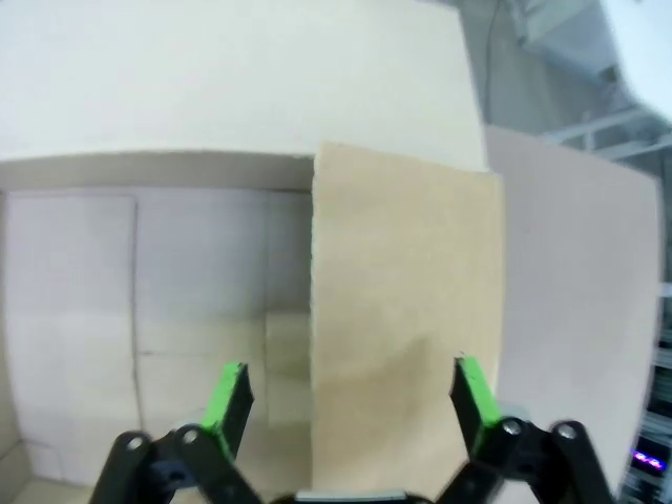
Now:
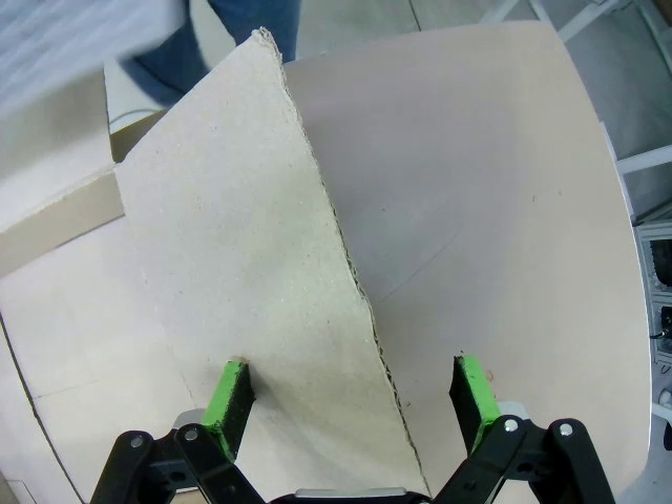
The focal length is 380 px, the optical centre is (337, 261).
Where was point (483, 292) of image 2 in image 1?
[577, 359]
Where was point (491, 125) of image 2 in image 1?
[614, 243]
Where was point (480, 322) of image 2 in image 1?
[569, 381]
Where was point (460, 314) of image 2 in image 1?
[562, 371]
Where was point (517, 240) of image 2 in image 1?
[603, 329]
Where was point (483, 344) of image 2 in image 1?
[565, 397]
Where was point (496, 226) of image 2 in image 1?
[597, 315]
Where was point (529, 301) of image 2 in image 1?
[595, 375]
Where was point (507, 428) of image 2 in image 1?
on the gripper
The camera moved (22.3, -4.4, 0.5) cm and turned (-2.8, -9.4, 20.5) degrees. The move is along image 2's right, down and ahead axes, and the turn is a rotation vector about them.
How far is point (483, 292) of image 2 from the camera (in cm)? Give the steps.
Same point in image 1: (577, 359)
Lens distortion: too large to triangulate
Depth: about 30.7 cm
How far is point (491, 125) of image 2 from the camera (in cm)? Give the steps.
Same point in image 1: (614, 243)
Lens distortion: too large to triangulate
Depth: about 30.9 cm
